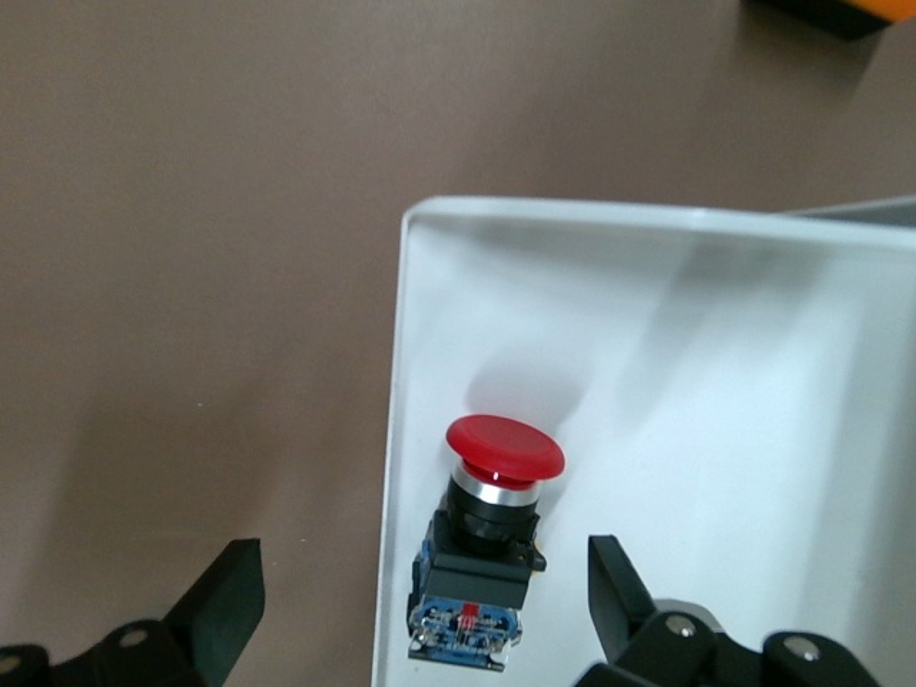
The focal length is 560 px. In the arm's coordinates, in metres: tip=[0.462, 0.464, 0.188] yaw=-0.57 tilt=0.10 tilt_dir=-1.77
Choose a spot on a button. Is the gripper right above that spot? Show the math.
Button: pixel (487, 530)
Going straight down, the gripper lands at: (427, 473)
Error right in the picture ≈ 0.020 m
Error up in the picture ≈ -0.005 m
Picture right, in the arm's axes = (cos(yaw), sin(yaw)) = (cos(-0.57), sin(-0.57)) = (0.842, -0.540)
Picture up, in the arm's axes = (-sin(yaw), cos(yaw)) = (0.540, 0.842)
Move = error right * picture right + error up * picture up = 0.020 * (0.842, -0.540) + (-0.005) * (0.540, 0.842) = (0.014, -0.015) m
Goal = tip + move = (0.462, 0.464) + (0.014, -0.015) = (0.476, 0.449) m
Distance to move = sqrt(0.014^2 + (-0.015)^2) = 0.021 m
Lined up (within 0.02 m)? 0.021 >= 0.02, so no
